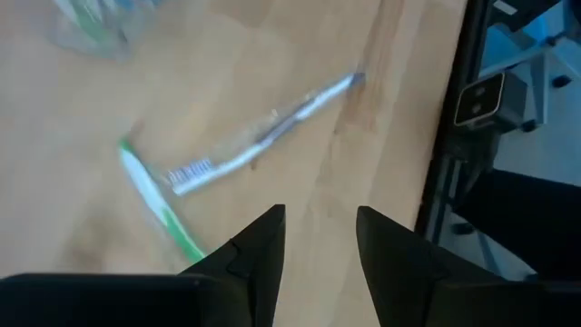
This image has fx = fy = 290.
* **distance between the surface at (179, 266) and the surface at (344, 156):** 154 mm.
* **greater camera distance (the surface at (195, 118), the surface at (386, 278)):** The surface at (195, 118).
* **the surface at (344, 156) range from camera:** 253 mm.
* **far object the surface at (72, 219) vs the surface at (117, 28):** The surface at (117, 28).
